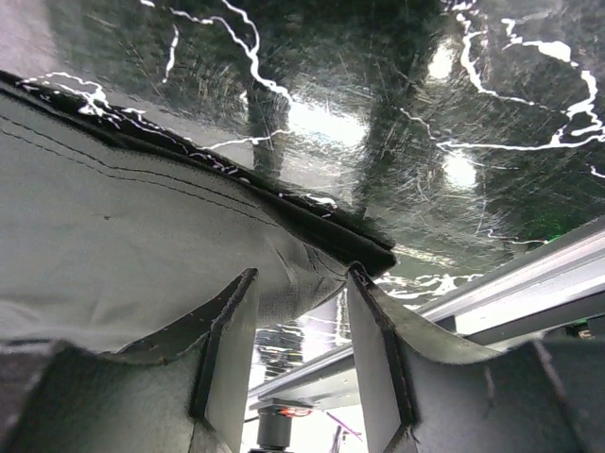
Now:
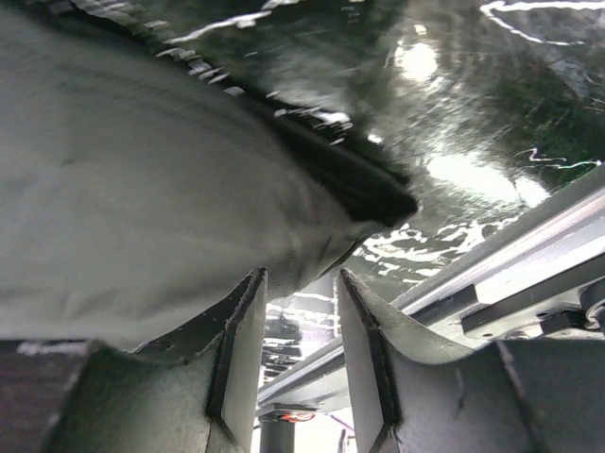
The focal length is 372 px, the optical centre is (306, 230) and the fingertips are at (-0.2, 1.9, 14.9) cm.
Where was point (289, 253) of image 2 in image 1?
[287, 288]
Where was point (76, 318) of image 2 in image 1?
[101, 325]
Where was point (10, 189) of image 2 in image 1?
[60, 230]
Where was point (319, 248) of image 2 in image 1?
[313, 286]
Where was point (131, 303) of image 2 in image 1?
[149, 315]
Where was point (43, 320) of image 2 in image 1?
[72, 324]
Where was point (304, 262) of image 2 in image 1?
[300, 296]
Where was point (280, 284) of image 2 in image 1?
[278, 312]
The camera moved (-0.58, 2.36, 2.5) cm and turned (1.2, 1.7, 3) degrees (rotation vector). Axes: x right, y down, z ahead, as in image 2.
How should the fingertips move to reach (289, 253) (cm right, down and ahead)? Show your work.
Match in image 1: (287, 288)
Lens distortion: small
Without the rotation = (287, 288) rotated by (-1.2, -1.7, -3) degrees = (279, 297)
Shift in y = 297 - 253 = 44 px
Pixels from centre = 297 - 230 = 67 px
Depth = (focal length · move down - pixels from centre · move ahead) / shift = (372 · 2.36 - 67 · 2.5) / 44 = (877.92 - 167.5) / 44 = 710.42 / 44 = 16.1 cm
Right of the camera = (x - centre x) · depth / focal length = (289 - 306) · 16.1 / 372 = -0.7 cm
Down from the camera = (y - centre y) · depth / focal length = (253 - 230) · 16.1 / 372 = 1.0 cm
Offset = (right, down, depth) - fingertips = (-0.7, 1.0, 16.1) - (-0.2, 1.9, 14.9) = (-0.5, -0.9, 1.2) cm
Between the fingers? maybe
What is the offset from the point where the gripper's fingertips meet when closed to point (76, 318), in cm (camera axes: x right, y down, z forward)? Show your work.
Match in image 1: (101, 325)
Lens distortion: small
Without the rotation = (101, 325) rotated by (-1.2, -1.7, -3) degrees = (91, 346)
Shift in y = 346 - 318 = 28 px
Pixels from centre = 346 - 230 = 116 px
Depth = (focal length · move down - pixels from centre · move ahead) / shift = (372 · 2.36 - 116 · 2.5) / 28 = (877.92 - 290) / 28 = 587.92 / 28 = 21.0 cm
Right of the camera ≈ -13.2 cm
Down from the camera ≈ 5.0 cm
Offset = (right, down, depth) - fingertips = (-13.2, 5.0, 21.0) - (-0.2, 1.9, 14.9) = (-13.0, 3.1, 6.1) cm
Between the fingers? no
